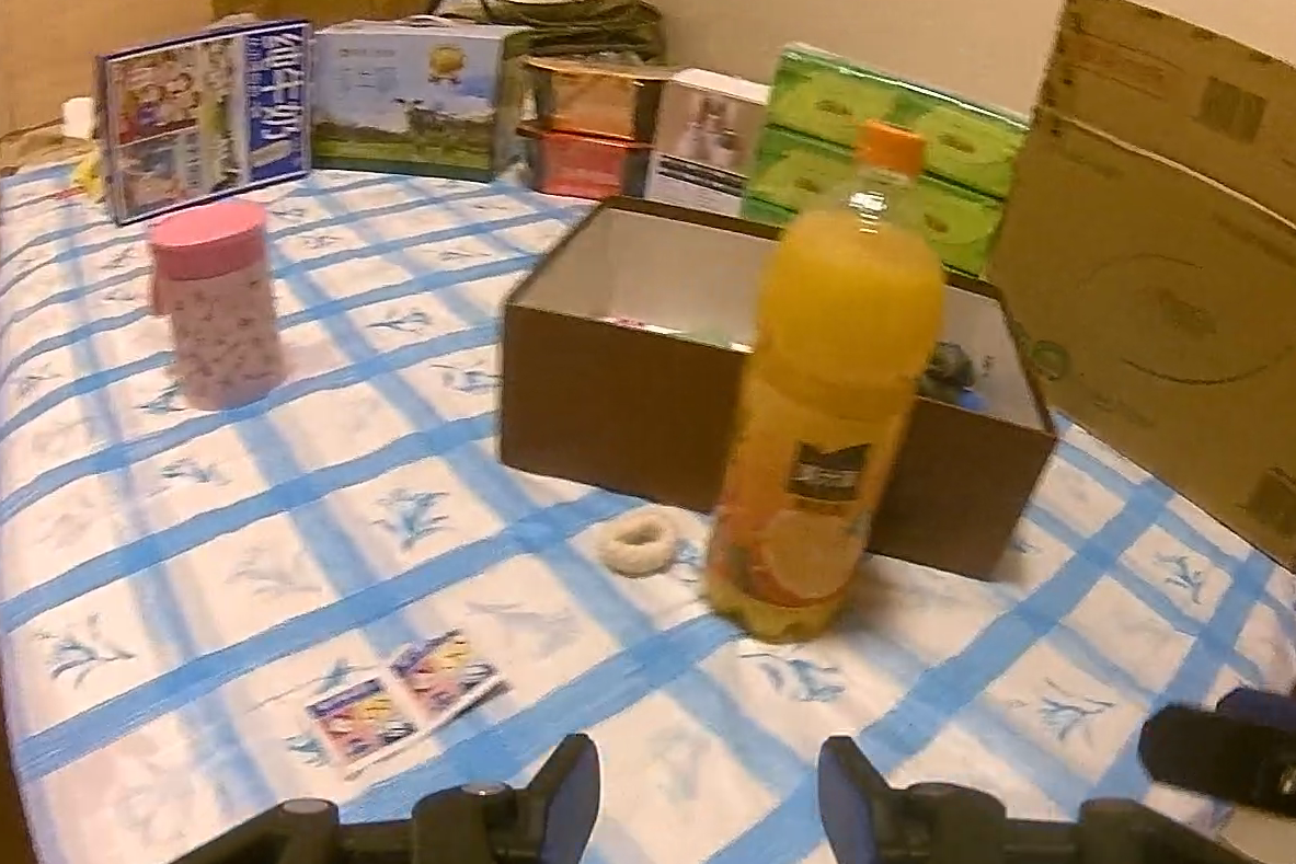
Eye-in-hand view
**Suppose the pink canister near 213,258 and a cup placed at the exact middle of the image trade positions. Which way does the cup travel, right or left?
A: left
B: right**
A

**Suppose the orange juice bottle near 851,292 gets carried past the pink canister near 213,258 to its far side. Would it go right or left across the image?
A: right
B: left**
B

